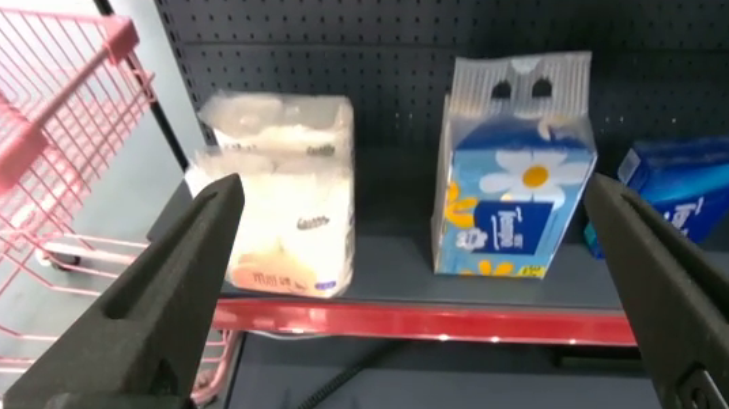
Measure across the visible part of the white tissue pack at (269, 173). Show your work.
Actual size ≈ 22.9 cm
Edge pixels: (269, 95), (269, 291)
Size in the image = 291 − 95 = 196 px
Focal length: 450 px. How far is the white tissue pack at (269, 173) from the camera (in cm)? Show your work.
Distance from the camera = focal length × actual size ÷ size in the image = 450 × 22.9 ÷ 196 = 52.6 cm
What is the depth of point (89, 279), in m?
1.12
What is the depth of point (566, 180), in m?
0.43
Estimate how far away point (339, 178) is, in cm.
44.4
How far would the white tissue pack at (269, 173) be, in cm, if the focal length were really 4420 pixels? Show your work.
Distance from the camera = focal length × actual size ÷ size in the image = 4420 × 22.9 ÷ 196 = 516.4 cm
